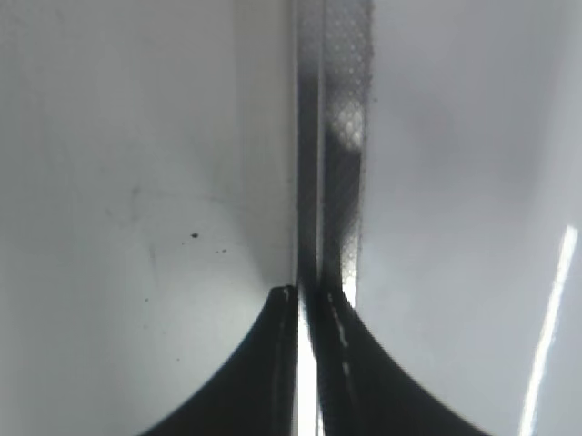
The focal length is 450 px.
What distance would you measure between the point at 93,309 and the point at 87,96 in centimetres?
6.1

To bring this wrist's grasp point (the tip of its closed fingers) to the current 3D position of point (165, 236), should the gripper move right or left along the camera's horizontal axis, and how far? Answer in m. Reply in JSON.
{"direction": "left", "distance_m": 0.036}

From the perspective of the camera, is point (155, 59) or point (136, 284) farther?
point (136, 284)

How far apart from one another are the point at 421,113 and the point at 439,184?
0.020 metres

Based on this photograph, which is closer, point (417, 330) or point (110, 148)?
point (110, 148)

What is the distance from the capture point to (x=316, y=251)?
4.78 inches

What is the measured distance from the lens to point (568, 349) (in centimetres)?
14.0

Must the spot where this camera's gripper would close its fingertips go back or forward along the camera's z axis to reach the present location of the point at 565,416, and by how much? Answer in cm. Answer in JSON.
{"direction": "forward", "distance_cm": 2.9}

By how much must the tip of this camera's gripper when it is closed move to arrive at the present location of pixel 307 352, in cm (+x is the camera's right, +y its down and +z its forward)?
(0.3, 1.3, 1.4)

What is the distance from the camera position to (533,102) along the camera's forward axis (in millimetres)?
111

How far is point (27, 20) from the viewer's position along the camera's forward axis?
0.096m

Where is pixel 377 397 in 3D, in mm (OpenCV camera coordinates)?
(13, 30, 70)

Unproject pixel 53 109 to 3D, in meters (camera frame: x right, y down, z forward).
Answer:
(-0.055, -0.022, 0.104)

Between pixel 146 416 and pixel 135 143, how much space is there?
0.285ft

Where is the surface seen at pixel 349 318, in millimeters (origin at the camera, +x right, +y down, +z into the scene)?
(13, 25, 98)

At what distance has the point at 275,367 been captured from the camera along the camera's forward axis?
0.259 ft

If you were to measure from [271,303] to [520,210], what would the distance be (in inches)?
2.85

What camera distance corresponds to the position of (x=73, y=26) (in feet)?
0.317

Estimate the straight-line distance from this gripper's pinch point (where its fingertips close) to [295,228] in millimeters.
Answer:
25

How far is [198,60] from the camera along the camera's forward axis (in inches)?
4.11

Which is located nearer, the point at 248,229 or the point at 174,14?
the point at 174,14

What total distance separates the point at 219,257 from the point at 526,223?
0.085 metres

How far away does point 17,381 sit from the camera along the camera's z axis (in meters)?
0.132

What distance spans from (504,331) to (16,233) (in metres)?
0.140

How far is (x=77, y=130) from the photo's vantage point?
0.354 feet
